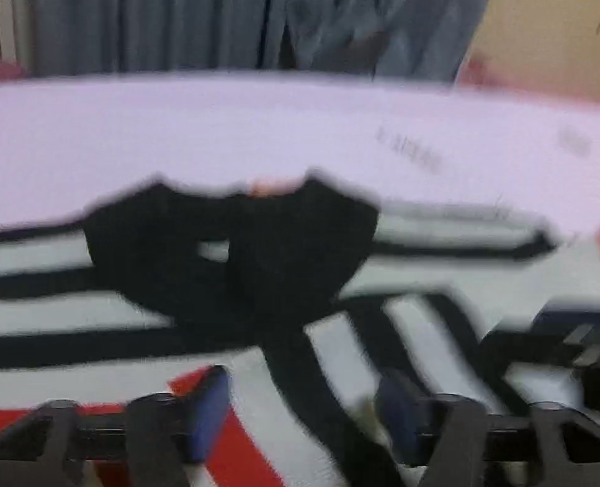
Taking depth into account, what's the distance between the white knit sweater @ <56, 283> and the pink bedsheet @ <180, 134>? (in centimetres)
16.2 centimetres

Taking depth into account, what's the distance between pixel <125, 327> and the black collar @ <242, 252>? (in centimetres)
7.0 centimetres

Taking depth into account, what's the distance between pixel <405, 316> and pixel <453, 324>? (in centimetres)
2.4 centimetres

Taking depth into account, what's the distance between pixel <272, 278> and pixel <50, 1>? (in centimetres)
143.8 centimetres

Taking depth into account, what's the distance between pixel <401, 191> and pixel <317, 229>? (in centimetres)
7.8 centimetres

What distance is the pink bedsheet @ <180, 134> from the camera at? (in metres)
0.321 metres

